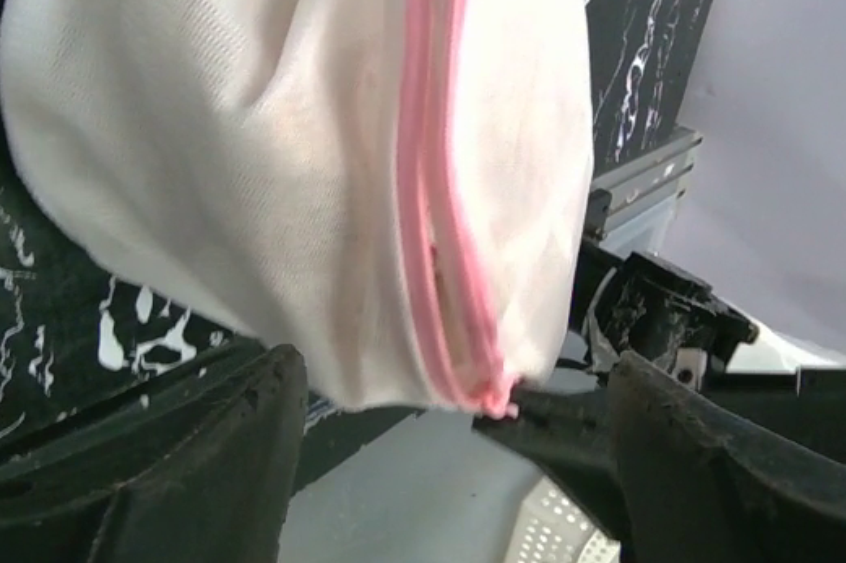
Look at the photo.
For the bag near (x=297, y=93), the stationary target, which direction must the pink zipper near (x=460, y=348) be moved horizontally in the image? Left.
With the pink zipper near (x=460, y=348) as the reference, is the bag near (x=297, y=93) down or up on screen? Up.
